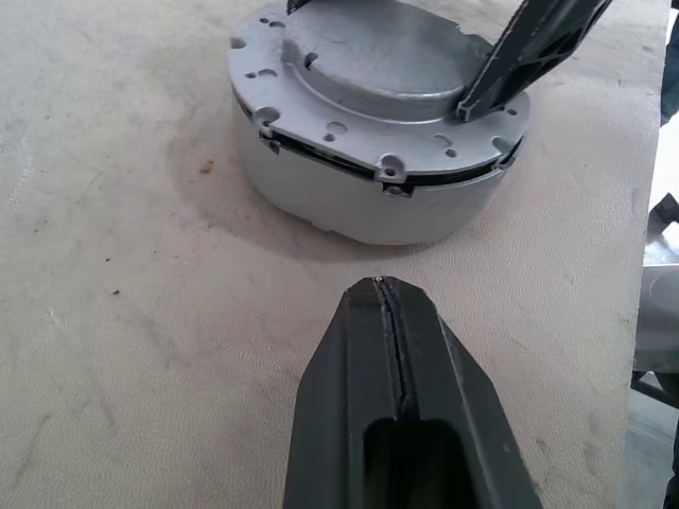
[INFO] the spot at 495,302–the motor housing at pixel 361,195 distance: 55 millimetres
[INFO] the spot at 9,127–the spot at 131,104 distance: 42 millimetres
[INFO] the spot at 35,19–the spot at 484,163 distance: 209 millimetres
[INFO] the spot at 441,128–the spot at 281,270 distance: 63 millimetres
